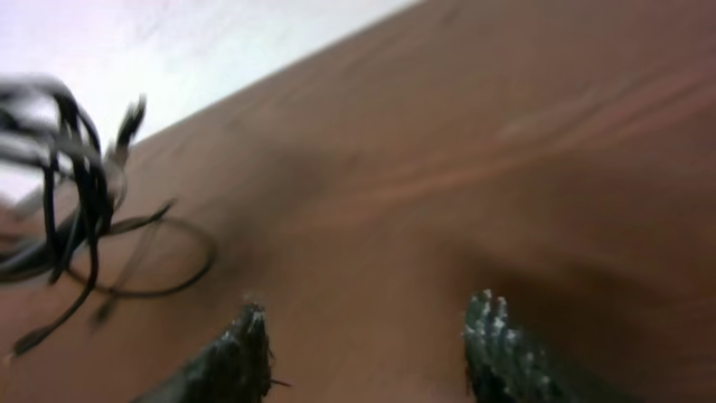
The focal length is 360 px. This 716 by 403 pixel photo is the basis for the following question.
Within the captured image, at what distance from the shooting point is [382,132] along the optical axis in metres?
0.357

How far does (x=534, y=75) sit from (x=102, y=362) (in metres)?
0.473

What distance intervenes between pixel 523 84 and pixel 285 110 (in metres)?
0.293

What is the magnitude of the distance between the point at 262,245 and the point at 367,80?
0.768ft

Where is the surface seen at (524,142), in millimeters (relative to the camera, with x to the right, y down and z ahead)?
(127, -43, 270)

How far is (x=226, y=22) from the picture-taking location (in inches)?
20.76

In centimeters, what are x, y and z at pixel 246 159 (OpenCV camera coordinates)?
(-13.5, -5.0, 45.3)

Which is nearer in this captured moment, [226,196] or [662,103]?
[662,103]

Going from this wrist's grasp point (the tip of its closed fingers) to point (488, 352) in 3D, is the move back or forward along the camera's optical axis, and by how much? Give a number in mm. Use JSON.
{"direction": "back", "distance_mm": 23}

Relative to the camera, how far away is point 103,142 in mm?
701

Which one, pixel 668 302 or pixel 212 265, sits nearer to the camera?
pixel 668 302

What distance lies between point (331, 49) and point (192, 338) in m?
0.425

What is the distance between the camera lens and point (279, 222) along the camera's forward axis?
1.130 ft

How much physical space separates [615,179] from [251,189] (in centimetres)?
33.0

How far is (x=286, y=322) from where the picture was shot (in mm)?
269

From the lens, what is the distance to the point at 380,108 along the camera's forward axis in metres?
0.384

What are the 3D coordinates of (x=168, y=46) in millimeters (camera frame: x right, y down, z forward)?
(-287, -237, 556)

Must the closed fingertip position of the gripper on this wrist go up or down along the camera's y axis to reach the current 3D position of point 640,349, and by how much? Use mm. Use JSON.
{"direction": "down", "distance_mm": 34}

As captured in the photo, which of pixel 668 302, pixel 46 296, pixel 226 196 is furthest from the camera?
pixel 46 296

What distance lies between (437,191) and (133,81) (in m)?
0.573

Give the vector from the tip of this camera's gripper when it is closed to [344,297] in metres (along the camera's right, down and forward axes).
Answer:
(-0.007, 0.035, 0.165)

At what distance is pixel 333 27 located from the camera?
1.729 ft

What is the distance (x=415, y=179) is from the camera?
0.298m

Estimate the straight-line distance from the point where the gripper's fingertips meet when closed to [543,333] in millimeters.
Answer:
139

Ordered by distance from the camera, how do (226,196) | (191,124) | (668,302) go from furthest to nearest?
(191,124) > (226,196) > (668,302)

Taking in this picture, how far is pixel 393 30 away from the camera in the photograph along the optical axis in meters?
0.485
